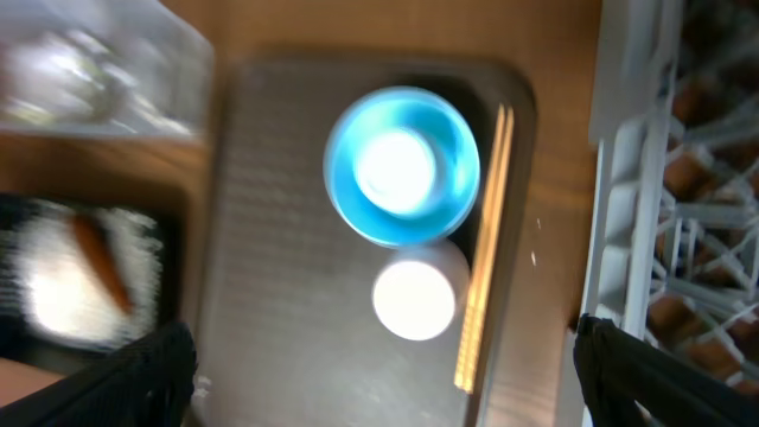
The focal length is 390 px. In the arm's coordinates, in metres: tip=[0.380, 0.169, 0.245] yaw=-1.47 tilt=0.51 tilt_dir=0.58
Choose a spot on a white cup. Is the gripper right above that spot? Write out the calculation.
White cup: at (422, 279)
Where the gripper would land: (439, 268)
Offset right in the image ~ -0.011 m
Offset up in the image ~ -0.007 m
Image right, in the arm's axes = (cos(yaw), sin(yaw)) = (cos(-1.47), sin(-1.47)) = (0.101, -0.995)
Image up, in the arm's axes = (-sin(yaw), cos(yaw)) = (0.995, 0.101)
Move = offset right * image right + offset up * image up = -0.011 * (0.101, -0.995) + (-0.007) * (0.995, 0.101) = (-0.008, 0.010) m
Goal = tip + move = (0.380, 0.169) + (-0.008, 0.010) = (0.372, 0.179) m
Length of the move = sqrt((-0.008)**2 + 0.010**2) = 0.013 m
Lined up (within 0.02 m)? 0.013 < 0.02, so yes
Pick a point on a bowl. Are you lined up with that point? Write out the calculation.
Bowl: at (401, 155)
Where the gripper would land: (439, 268)
Offset right in the image ~ -0.025 m
Offset up in the image ~ 0.075 m
Image right, in the arm's axes = (cos(yaw), sin(yaw)) = (cos(-1.47), sin(-1.47)) = (0.101, -0.995)
Image up, in the arm's axes = (-sin(yaw), cos(yaw)) = (0.995, 0.101)
Move = offset right * image right + offset up * image up = -0.025 * (0.101, -0.995) + 0.075 * (0.995, 0.101) = (0.072, 0.032) m
Goal = tip + move = (0.380, 0.169) + (0.072, 0.032) = (0.452, 0.201) m
Length of the move = sqrt(0.072**2 + 0.032**2) = 0.079 m
Lined up (within 0.02 m)? 0.079 >= 0.02, so no
